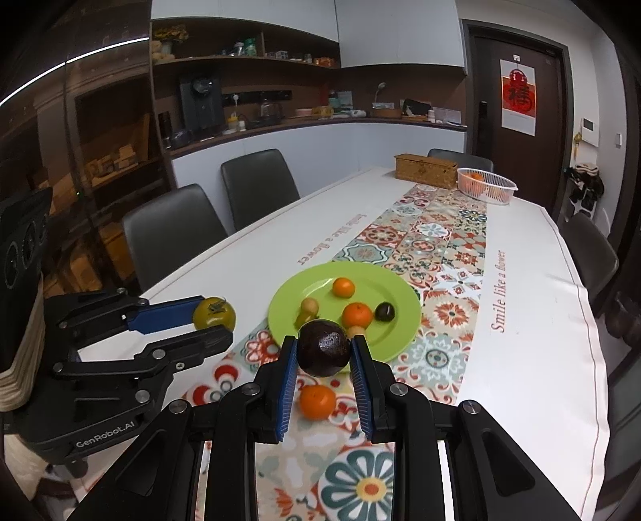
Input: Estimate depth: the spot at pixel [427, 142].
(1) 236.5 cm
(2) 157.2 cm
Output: 2
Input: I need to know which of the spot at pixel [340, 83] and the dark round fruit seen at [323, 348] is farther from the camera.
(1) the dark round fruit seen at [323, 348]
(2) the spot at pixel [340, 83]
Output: 2
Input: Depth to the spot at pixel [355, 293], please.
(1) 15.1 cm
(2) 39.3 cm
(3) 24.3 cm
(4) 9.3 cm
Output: 2
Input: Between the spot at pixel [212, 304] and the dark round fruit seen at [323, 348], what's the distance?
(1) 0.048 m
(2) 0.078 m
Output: 2
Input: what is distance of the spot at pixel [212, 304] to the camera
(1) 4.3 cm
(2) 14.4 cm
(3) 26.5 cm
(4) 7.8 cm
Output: 2
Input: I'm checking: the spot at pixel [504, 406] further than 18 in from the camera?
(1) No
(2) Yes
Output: 1
